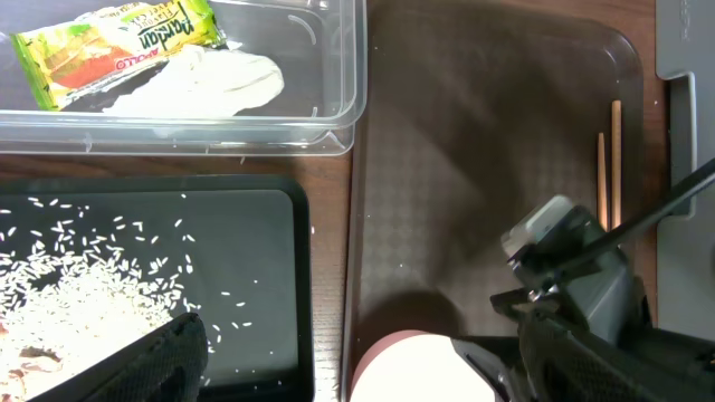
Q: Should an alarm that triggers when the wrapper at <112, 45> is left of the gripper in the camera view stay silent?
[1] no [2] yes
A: [1] no
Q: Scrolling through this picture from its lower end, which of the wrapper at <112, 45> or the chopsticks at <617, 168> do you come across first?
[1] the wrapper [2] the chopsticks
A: [2] the chopsticks
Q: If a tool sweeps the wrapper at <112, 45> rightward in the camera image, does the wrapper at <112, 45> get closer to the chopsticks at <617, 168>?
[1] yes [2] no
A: [1] yes
